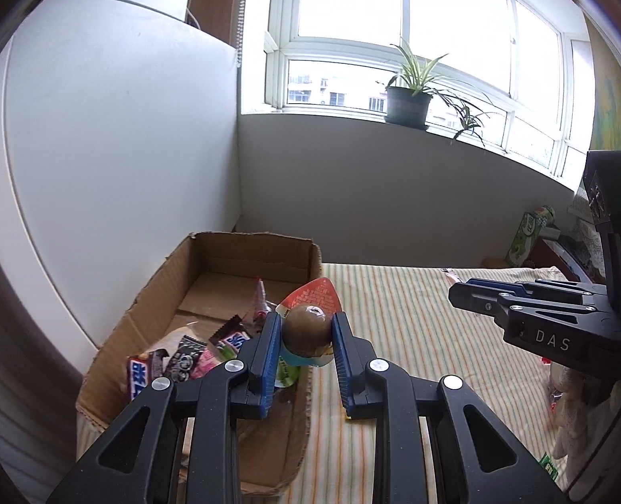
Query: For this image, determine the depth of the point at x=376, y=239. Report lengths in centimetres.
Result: 80.1
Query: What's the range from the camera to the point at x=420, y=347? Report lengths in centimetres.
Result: 23.8
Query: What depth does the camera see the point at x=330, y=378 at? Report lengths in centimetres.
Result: 20.7
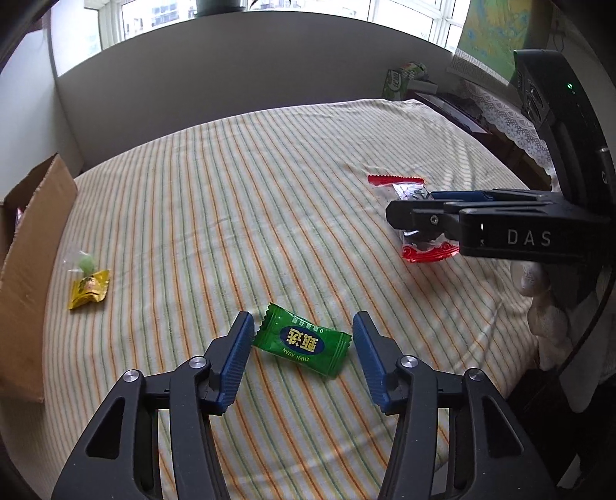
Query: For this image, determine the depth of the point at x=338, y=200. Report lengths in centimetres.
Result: 18.9
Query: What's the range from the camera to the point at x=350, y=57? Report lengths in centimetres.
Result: 58.2
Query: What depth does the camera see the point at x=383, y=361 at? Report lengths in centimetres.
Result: 7.6
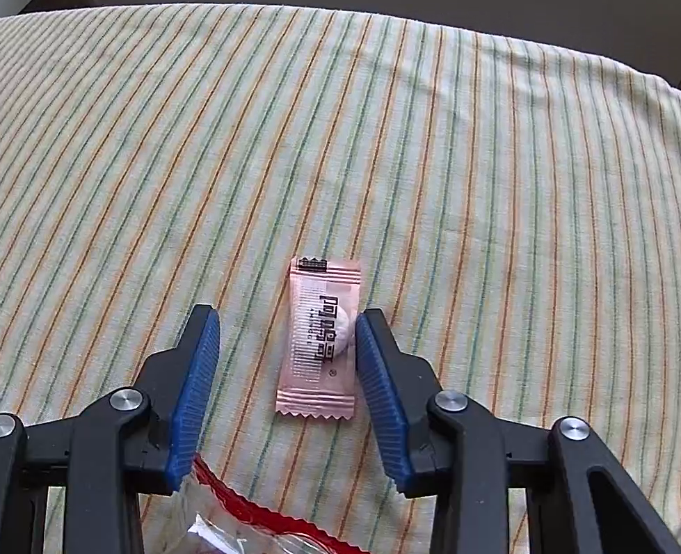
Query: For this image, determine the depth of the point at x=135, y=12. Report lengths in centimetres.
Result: 18.7
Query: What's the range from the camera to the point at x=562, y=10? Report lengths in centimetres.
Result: 49.8
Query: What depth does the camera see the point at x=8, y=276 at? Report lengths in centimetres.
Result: 12.7
